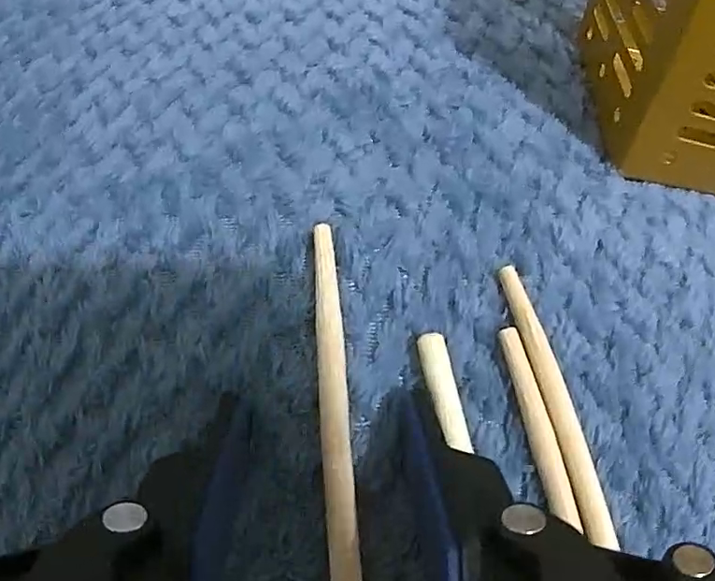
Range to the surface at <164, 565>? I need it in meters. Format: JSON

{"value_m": 0.070}

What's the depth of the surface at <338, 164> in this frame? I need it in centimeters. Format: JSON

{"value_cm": 15.9}

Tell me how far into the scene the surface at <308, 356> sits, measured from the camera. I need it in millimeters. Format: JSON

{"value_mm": 130}

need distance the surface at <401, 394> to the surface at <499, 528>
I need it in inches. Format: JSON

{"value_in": 2.0}

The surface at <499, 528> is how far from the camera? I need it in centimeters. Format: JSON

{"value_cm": 7.8}

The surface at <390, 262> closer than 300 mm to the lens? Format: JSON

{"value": true}

